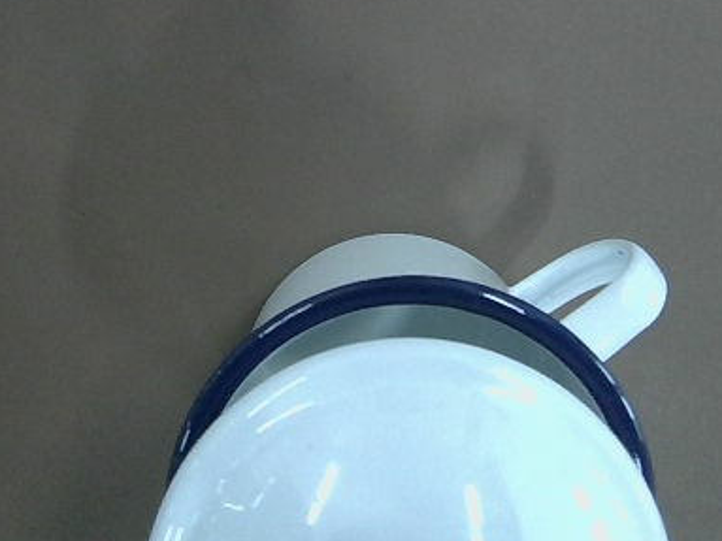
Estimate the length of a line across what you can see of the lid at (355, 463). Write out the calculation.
Physical size ≈ 8.7 cm
Endpoints: (183, 463), (634, 463)
Size in pixels = 634 − 183 = 451 px
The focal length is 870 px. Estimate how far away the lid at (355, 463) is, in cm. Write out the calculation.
Depth = focal length × physical size ÷ size in pixels = 870 × 8.7 ÷ 451 = 16.8 cm
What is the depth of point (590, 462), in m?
0.166
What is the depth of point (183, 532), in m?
0.167
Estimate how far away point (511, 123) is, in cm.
28.7
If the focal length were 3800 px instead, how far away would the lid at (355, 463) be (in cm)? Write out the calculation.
Depth = focal length × physical size ÷ size in pixels = 3800 × 8.7 ÷ 451 = 73.3 cm
